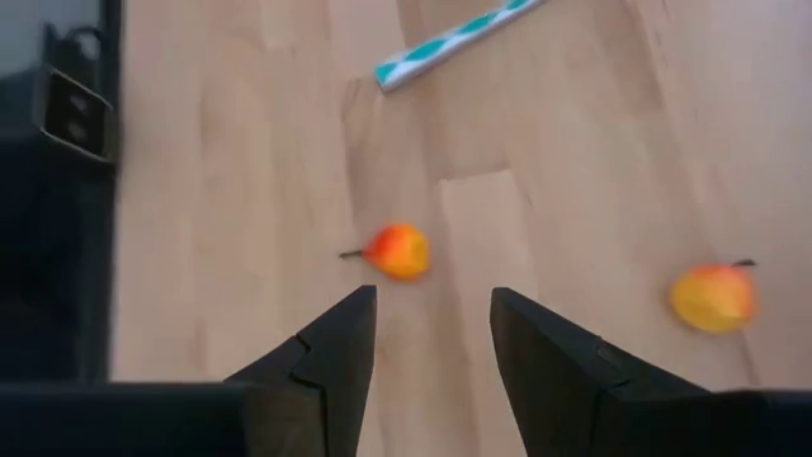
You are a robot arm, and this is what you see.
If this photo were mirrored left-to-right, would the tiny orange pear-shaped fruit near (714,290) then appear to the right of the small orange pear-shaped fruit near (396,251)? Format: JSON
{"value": "no"}
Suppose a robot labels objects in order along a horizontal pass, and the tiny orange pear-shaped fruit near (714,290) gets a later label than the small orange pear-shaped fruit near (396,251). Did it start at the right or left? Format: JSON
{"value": "left"}
